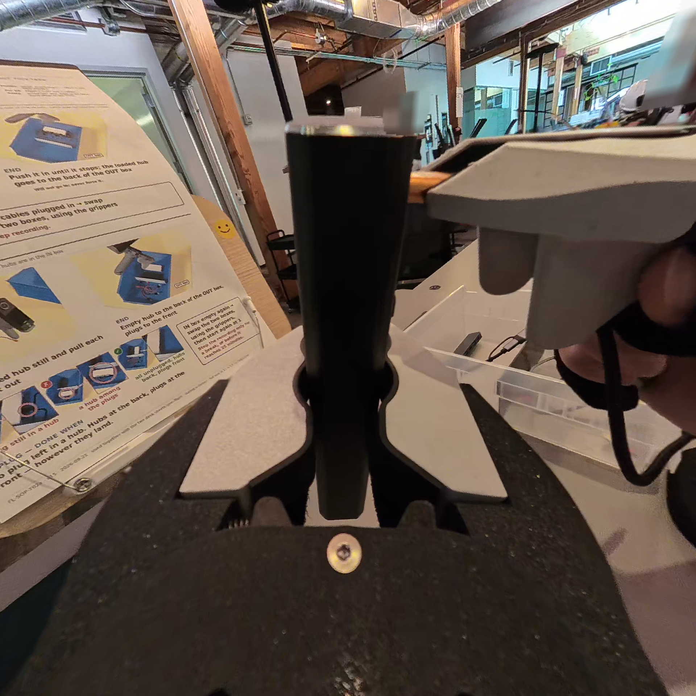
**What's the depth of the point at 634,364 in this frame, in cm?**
11.3

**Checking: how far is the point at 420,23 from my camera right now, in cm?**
444.9

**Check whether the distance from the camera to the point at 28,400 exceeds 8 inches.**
yes

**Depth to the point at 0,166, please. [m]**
0.260

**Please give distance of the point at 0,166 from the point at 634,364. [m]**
0.476

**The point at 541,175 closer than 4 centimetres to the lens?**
no

